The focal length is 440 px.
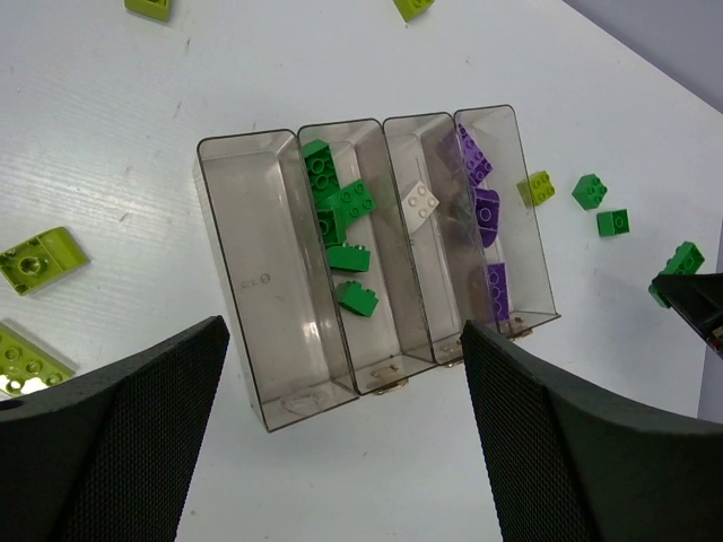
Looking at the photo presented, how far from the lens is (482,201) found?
1.481 feet

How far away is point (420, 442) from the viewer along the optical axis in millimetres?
462

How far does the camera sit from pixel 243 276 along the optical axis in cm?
39.0

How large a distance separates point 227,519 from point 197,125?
1.123 feet

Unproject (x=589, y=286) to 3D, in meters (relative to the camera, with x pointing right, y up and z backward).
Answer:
(0.296, -0.016, -0.568)

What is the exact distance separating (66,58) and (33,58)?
0.069 ft

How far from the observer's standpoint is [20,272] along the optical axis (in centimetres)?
31.3

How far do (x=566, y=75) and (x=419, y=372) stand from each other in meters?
0.437

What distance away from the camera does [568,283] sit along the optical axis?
0.554 m

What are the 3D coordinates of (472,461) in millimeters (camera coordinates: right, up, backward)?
(125, -208, -489)

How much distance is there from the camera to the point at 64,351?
0.335m

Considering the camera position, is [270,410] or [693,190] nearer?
[270,410]

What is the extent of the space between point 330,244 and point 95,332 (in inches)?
7.93

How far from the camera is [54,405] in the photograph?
7.5 cm

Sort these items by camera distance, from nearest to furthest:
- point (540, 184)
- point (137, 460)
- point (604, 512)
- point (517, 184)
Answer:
point (604, 512) → point (137, 460) → point (517, 184) → point (540, 184)

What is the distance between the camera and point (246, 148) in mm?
374

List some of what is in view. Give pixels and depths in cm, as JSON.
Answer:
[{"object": "tray", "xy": [254, 294], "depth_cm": 39.4}]

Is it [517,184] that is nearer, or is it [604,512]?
[604,512]
